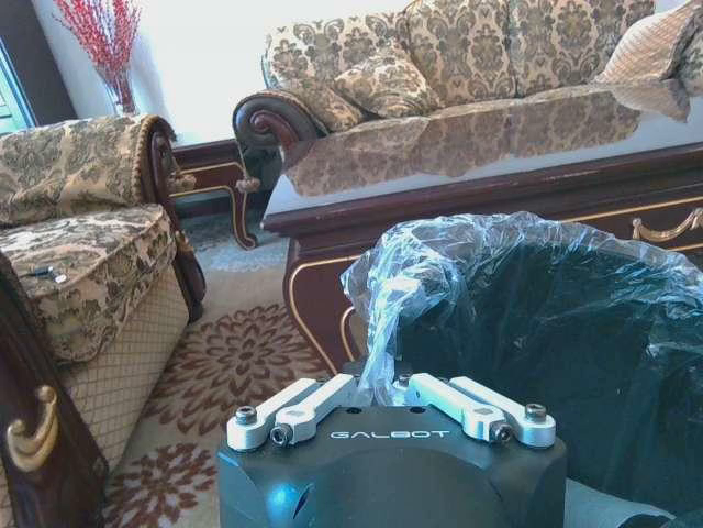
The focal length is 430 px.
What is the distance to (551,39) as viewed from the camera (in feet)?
6.992

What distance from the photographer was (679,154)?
0.651 meters

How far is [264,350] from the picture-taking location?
1.218 metres

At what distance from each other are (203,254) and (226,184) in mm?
374

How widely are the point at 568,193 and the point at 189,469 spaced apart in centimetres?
87.5

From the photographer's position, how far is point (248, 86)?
239.6 centimetres

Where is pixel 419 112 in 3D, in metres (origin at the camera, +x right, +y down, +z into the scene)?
(0.301, -0.716, 1.957)

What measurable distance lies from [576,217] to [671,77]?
166.0 centimetres

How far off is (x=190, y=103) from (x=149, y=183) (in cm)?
146.3

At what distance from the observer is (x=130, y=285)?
2.859 ft

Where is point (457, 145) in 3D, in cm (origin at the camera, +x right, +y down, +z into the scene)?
(22.6, -26.9, 93.1)

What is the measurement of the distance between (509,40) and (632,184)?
1831mm

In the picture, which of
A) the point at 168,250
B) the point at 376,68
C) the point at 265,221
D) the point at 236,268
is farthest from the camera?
the point at 376,68

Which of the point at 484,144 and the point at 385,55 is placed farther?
the point at 385,55

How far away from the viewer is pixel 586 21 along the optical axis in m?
2.118

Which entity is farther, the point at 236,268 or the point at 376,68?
the point at 376,68

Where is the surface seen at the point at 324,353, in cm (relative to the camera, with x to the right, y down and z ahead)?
(-5.1, 15.0, 77.7)

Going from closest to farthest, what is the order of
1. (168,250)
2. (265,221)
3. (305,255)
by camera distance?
1. (265,221)
2. (305,255)
3. (168,250)

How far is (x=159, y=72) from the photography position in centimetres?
234.1

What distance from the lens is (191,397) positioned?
1.071 m

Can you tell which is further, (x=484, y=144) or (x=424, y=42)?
(x=424, y=42)

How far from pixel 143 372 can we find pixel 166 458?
0.209 m

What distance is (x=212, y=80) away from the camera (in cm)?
237.8
